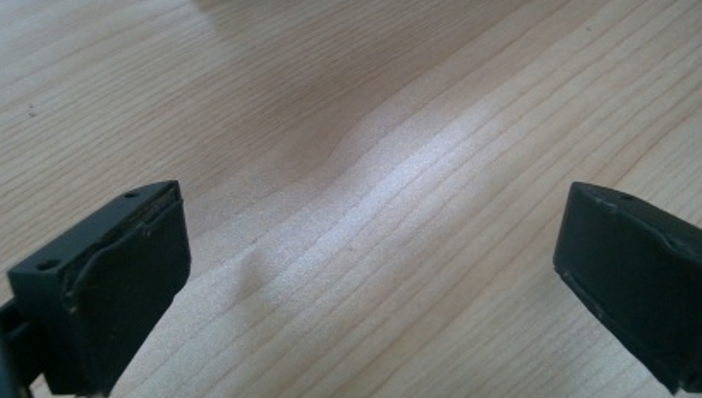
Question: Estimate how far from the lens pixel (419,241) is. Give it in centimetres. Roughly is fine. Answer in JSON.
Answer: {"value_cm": 12}

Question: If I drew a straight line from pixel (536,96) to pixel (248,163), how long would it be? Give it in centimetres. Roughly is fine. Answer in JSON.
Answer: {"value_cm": 11}

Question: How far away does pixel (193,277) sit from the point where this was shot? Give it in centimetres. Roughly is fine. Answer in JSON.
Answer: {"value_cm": 12}

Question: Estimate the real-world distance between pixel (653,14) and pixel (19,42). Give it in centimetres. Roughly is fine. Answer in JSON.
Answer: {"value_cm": 26}

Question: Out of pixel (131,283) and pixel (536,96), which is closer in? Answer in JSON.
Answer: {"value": "pixel (131,283)"}

